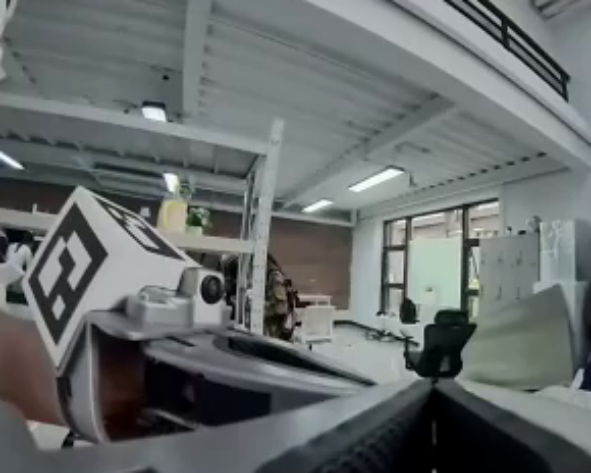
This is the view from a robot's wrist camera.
i need the depth for the spot at pixel (302, 104)
The depth is 314 cm.
i need the depth for the spot at pixel (490, 3)
The depth is 216 cm.
i need the depth for the spot at pixel (447, 80)
The depth is 183 cm.
i need the depth for the spot at pixel (567, 15)
The depth is 264 cm.
